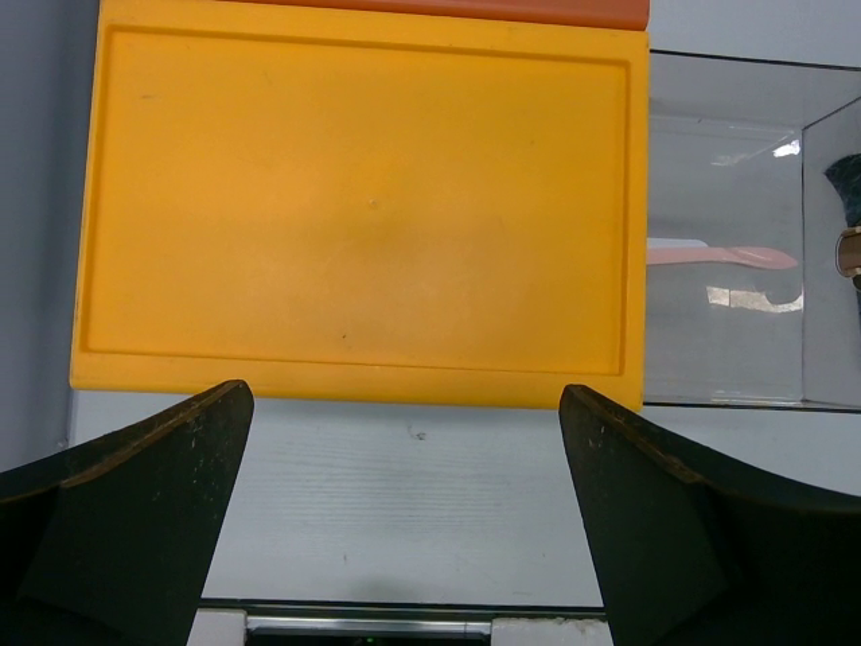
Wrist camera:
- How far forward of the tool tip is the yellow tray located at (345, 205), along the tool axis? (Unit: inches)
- 4 inches.
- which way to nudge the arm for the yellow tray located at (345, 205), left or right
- Left.
